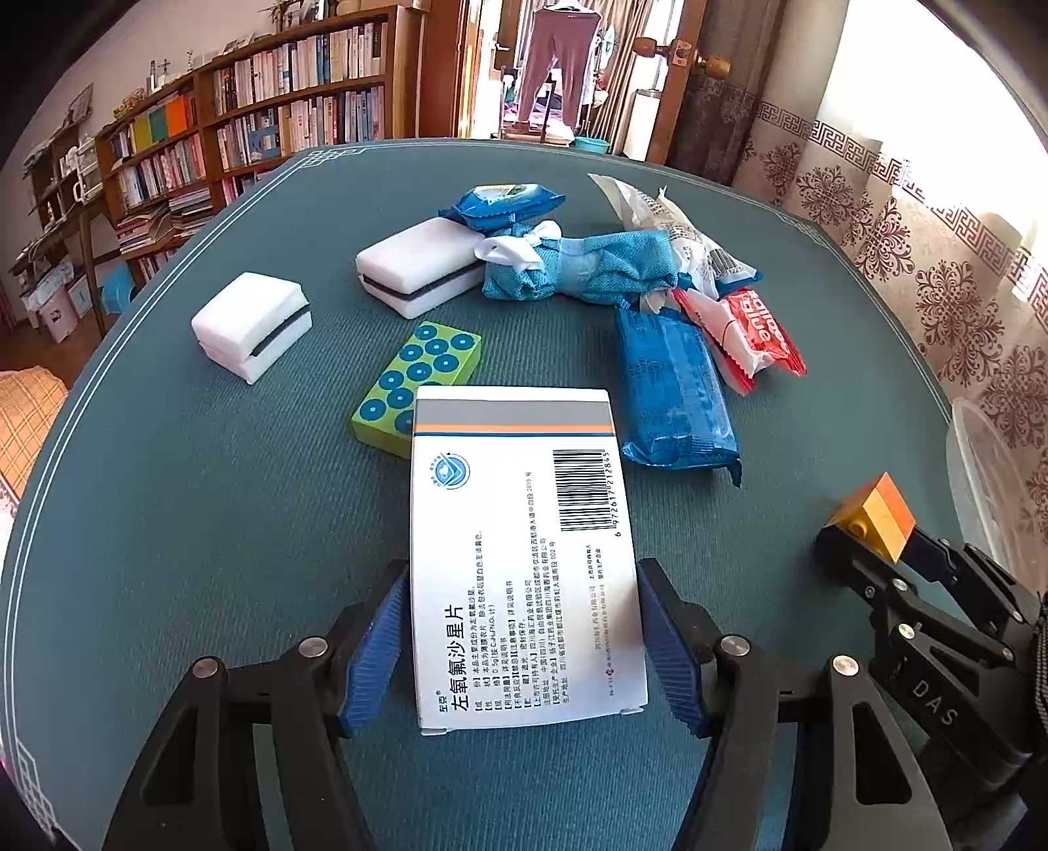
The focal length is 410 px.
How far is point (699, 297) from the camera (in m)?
0.183
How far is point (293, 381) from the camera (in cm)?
16.2
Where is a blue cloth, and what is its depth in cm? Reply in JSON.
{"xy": [576, 268], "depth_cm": 18.7}
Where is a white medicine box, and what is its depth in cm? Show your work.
Pixel: (517, 550)
Edge pixels: (409, 562), (632, 543)
Span in pixels = √((632 - 409)² + (562 - 543)²) = 224 px
Real span ≈ 6.2 cm
Distance from the camera = focal length · real span / span in pixels = 410 · 6.2 / 224 = 11.3 cm
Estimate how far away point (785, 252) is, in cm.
32.3
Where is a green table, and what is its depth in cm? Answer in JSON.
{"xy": [197, 511], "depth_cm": 12.3}
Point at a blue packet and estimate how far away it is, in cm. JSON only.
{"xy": [671, 393], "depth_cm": 15.3}
